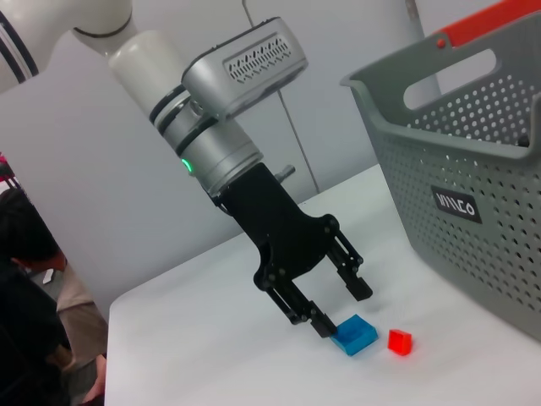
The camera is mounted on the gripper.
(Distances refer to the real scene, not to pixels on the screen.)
Point (x=331, y=326) to point (x=478, y=188), how far? No need to be exact.
18 cm

Point (x=315, y=205) to point (x=98, y=88), how far? No need to be exact.
36 cm

Point (x=487, y=274) to point (x=57, y=198), how far? No need to be exact.
59 cm

Quick one: depth of point (x=487, y=274)? No need to be exact.
39 cm

